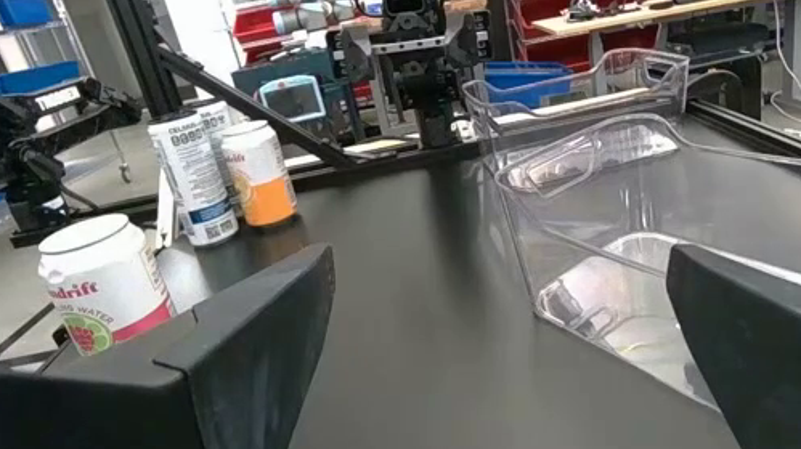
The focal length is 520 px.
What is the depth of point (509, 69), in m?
2.258
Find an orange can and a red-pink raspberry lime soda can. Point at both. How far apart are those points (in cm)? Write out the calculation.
Orange can: at (252, 153), depth ~ 59.0 cm
Red-pink raspberry lime soda can: at (100, 268), depth ~ 33.4 cm
Gap across the image ~ 8.5 cm
Depth gap = 59.0 - 33.4 = 25.6 cm
Total distance = sqrt(gap across the image**2 + depth gap**2) = sqrt(8.5**2 + 25.6**2) = 27.0 cm
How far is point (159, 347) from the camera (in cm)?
6.3
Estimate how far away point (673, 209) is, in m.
0.483
